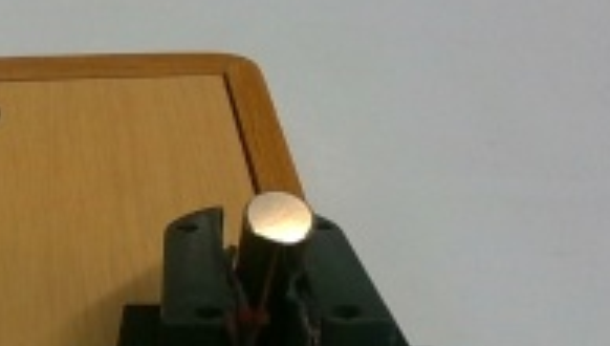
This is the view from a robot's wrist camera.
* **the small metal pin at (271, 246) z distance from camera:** 8 centimeters
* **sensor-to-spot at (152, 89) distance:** 14 centimeters
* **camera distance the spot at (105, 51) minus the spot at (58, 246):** 9 centimeters
